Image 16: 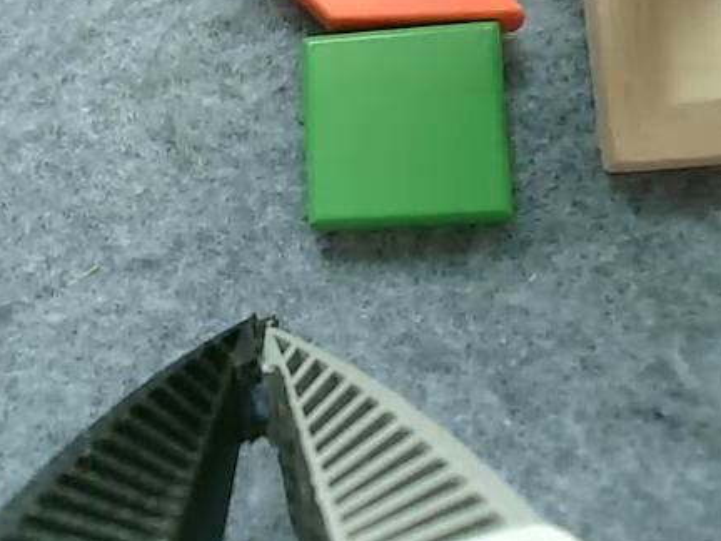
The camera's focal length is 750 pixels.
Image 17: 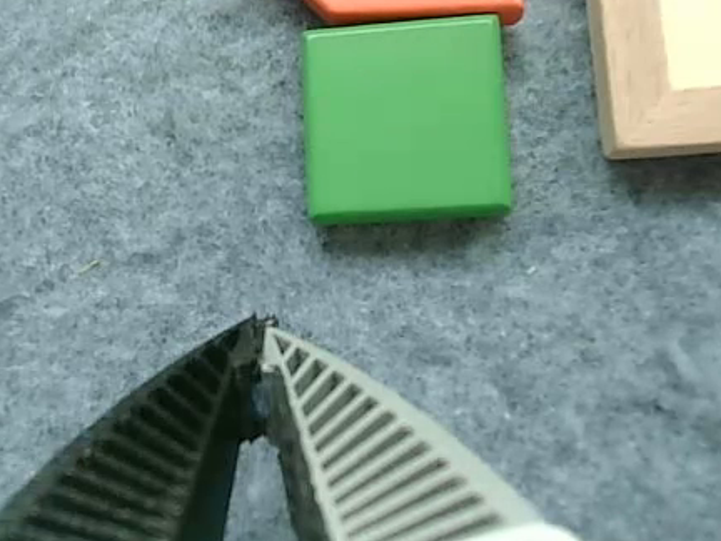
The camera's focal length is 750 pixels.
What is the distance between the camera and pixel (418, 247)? About 13.8 centimeters
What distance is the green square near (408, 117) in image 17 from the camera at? About 13.0 centimeters
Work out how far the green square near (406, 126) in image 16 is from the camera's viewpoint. About 13.0 centimeters
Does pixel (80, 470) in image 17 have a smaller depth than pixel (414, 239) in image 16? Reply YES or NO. YES
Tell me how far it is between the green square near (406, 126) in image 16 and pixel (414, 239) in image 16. About 2.1 centimeters
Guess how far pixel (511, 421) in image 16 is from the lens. About 13.5 centimeters
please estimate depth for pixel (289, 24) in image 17 About 14.3 centimeters
